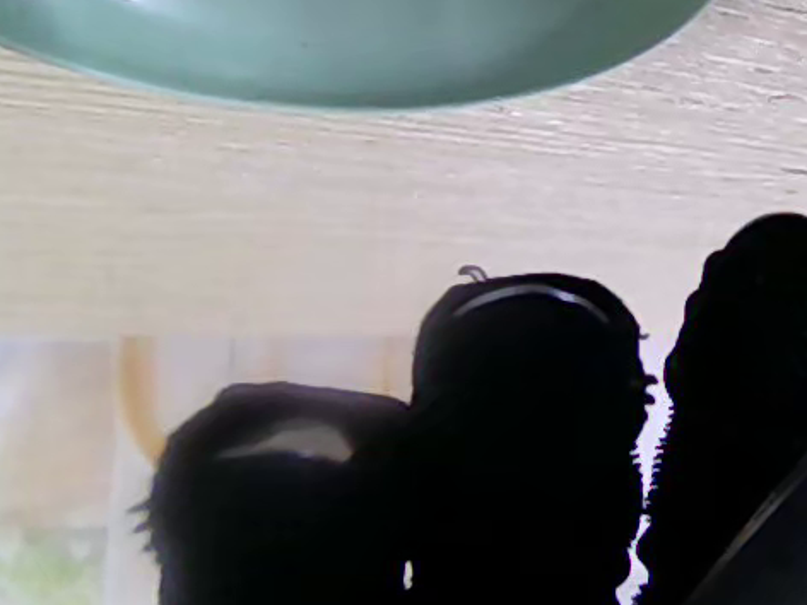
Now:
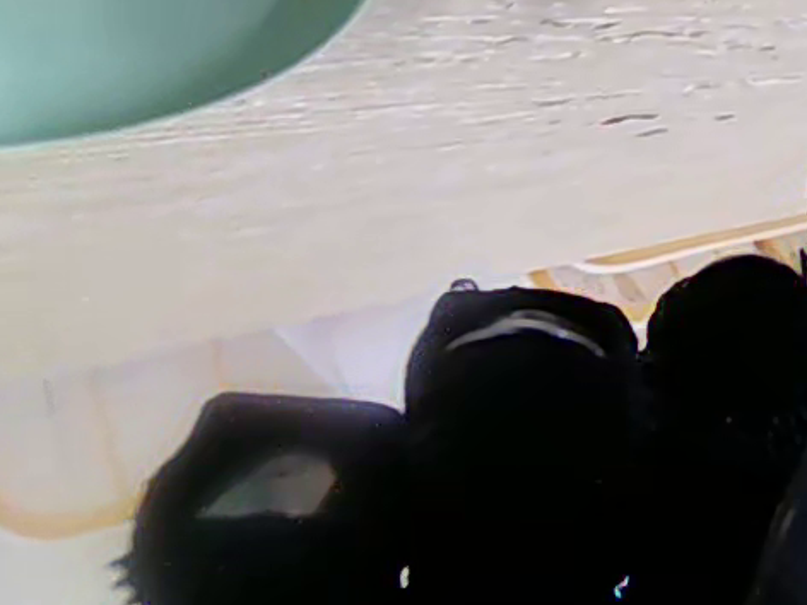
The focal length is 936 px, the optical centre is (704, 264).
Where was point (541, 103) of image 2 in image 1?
[786, 170]
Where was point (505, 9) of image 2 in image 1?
[792, 62]
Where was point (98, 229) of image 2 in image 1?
[327, 208]
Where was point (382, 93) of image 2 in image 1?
[637, 127]
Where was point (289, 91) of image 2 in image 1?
[551, 107]
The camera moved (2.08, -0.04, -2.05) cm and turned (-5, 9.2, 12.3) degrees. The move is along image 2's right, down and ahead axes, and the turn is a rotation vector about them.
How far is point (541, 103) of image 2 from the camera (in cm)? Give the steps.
Match in image 1: (786, 170)
Lens distortion: small
With the camera's turn undone = (786, 170) rotated by (5, -9.2, -12.3) degrees = (605, 88)
Parallax in x = 605 - 541 = 64 px
Pixels from centre = 605 - 704 = -99 px
Depth = (focal length · move right - pixels from centre · move ahead) / parallax = (936 · 2.08 - (-99) · (-2.05)) / 64 = (1946.88 - 202.95) / 64 = 1743.93 / 64 = 27.2 cm
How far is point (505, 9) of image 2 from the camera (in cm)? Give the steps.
Match in image 1: (792, 62)
Lens distortion: small
With the camera's turn undone = (792, 62) rotated by (5, -9.2, -12.3) degrees = (588, -24)
Parallax in x = 588 - 505 = 83 px
Pixels from centre = 588 - 704 = -116 px
Depth = (focal length · move right - pixels from centre · move ahead) / parallax = (936 · 2.08 - (-116) · (-2.05)) / 83 = (1946.88 - 237.8) / 83 = 1709.08 / 83 = 20.6 cm
